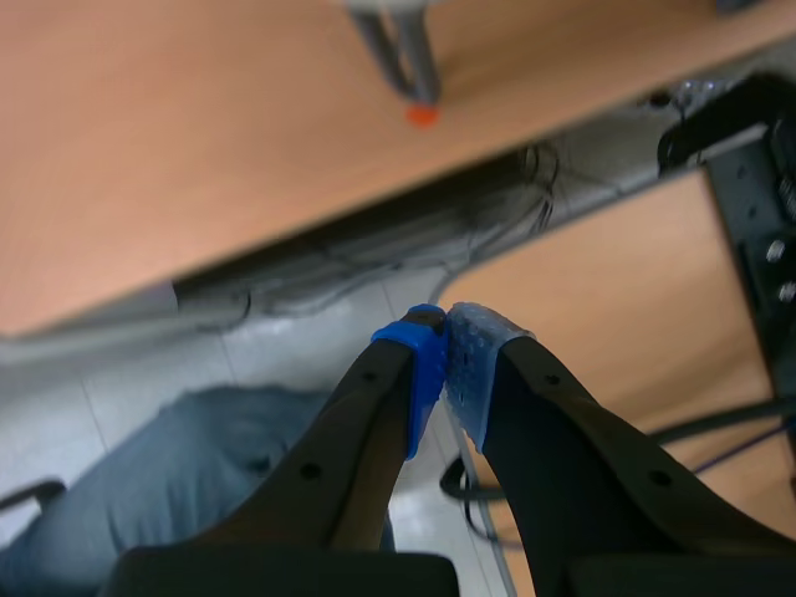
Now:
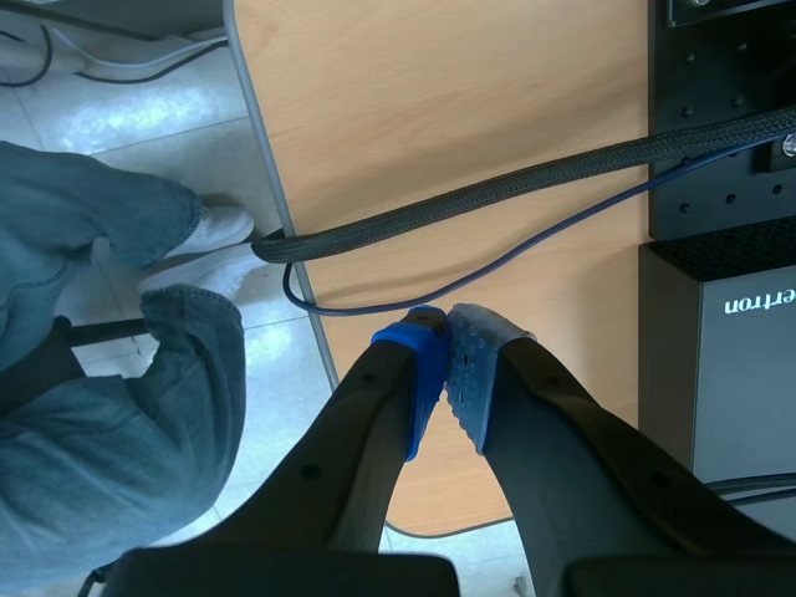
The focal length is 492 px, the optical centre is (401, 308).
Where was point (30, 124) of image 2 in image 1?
[226, 354]
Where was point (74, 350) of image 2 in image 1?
hidden
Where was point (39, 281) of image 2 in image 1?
[240, 494]
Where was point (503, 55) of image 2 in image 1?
[630, 340]
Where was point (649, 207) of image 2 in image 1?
[789, 445]
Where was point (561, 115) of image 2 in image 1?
[687, 377]
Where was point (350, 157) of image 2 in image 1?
hidden
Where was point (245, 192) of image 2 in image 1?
hidden
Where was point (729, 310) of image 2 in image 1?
out of view
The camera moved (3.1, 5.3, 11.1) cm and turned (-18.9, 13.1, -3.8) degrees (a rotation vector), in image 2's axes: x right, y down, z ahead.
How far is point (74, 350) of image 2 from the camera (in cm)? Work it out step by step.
In image 1: hidden, so can't triangulate
Estimated depth ≈ 111.6 cm
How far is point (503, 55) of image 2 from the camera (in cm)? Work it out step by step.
In image 1: (630, 340)
Lens distortion: small
Without the rotation = (630, 340) rotated by (18.9, -13.1, 3.8) degrees = (511, 189)
Shift in y = 189 − 55 = 134 px
Pixels from centre = 189 − 308 = -119 px
Depth = (focal length × move down − pixels from centre × move ahead) ÷ shift = (492 × 5.3 − (-119) × 11.1) ÷ 134 = (2607.6 − (-1320.9)) ÷ 134 = 3928.5 ÷ 134 = 29.3 cm
